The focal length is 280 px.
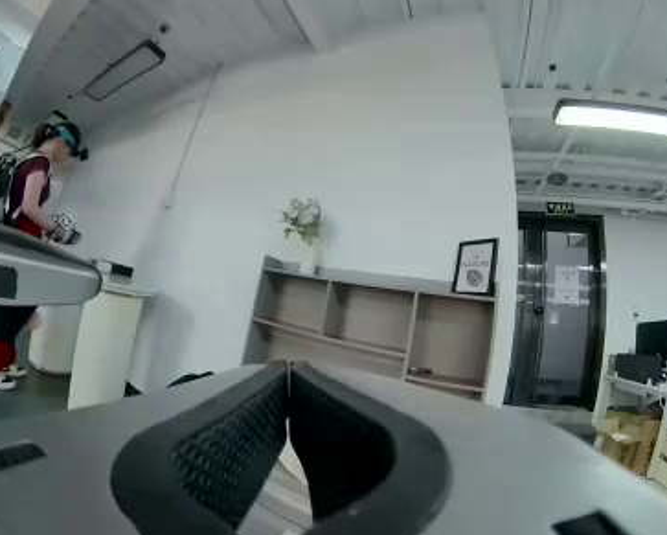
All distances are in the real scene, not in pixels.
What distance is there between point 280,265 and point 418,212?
0.652 meters

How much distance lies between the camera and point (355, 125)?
1328 mm

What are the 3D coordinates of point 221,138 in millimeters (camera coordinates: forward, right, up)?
(1670, -760, 878)

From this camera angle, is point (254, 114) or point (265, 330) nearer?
point (265, 330)

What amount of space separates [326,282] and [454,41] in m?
1.498

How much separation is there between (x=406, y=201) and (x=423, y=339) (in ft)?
1.844

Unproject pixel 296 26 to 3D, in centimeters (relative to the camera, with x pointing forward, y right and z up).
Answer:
(154.2, -20.9, 171.9)

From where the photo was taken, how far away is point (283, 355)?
1.227 metres

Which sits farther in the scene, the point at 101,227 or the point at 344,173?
the point at 101,227

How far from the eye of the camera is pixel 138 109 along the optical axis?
7.669 feet

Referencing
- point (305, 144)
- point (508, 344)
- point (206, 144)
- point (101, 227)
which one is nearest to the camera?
point (508, 344)

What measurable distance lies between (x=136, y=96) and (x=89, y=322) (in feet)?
8.625

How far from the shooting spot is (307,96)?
148.1cm

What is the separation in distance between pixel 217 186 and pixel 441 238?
130.6 cm

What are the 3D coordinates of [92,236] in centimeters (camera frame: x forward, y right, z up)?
(208.9, -231.7, 23.1)

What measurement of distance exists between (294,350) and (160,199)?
1.510 metres

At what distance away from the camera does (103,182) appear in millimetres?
2247

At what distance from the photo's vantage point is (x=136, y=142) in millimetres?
2146

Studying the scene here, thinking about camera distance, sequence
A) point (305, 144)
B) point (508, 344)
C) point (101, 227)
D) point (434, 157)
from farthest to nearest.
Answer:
point (101, 227) > point (305, 144) > point (434, 157) > point (508, 344)

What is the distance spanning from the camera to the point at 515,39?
1.391m

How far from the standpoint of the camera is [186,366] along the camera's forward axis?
4.583ft

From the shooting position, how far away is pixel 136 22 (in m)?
1.365

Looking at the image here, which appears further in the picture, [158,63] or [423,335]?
[158,63]
